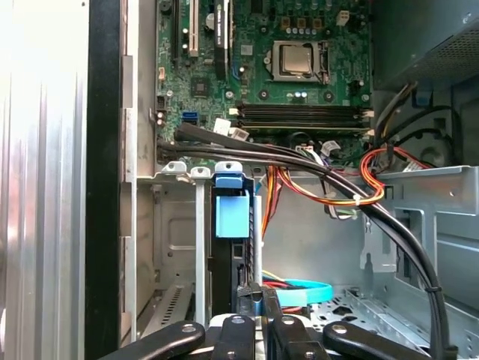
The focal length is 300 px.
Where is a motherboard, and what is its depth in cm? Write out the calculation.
Pixel: (275, 67)
Opposite edges: (158, 76), (370, 76)
Size in the image = 370 - 158 = 212 px
True size ≈ 24.2 cm
Distance from the camera = focal length * true size / size in the image = 300 * 24.2 / 212 = 34.2 cm
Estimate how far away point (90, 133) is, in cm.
16.7
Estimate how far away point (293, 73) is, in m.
0.331
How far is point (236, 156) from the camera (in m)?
0.258
